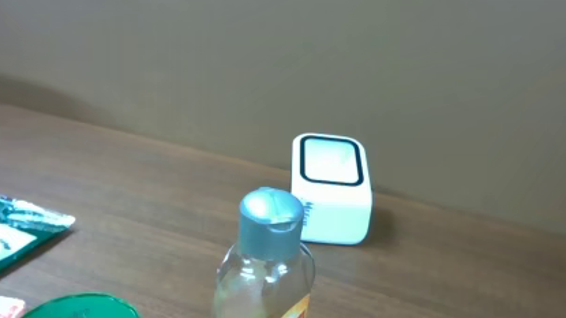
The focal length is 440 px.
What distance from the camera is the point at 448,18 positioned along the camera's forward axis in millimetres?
524

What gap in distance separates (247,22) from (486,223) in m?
0.42

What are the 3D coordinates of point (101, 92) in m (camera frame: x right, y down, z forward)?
(-0.292, -0.107, 0.743)

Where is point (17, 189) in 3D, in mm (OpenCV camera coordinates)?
(-312, 36, 535)

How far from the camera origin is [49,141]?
26.75 inches

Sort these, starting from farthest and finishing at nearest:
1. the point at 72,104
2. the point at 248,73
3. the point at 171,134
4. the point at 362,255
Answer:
the point at 72,104, the point at 171,134, the point at 248,73, the point at 362,255

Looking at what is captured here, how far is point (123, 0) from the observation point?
0.67m

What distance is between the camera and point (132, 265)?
16.42 inches

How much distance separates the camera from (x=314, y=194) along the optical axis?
472 mm

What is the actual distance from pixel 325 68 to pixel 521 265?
0.34 metres

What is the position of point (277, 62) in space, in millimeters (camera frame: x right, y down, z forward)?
(-6, -131, 619)

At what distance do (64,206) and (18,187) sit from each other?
7.7 cm

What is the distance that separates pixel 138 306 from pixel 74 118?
51.4 cm

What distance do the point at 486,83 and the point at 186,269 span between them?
409 millimetres

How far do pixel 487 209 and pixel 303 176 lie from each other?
0.28m

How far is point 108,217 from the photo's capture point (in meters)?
0.49

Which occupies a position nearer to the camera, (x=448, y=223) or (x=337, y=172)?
(x=337, y=172)

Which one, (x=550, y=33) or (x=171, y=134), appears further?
(x=171, y=134)

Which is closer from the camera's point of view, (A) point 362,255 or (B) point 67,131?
(A) point 362,255

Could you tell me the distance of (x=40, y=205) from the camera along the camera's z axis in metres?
0.50

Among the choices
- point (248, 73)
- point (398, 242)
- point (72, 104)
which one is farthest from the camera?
point (72, 104)

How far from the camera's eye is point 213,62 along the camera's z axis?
2.141ft

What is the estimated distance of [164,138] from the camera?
729 millimetres
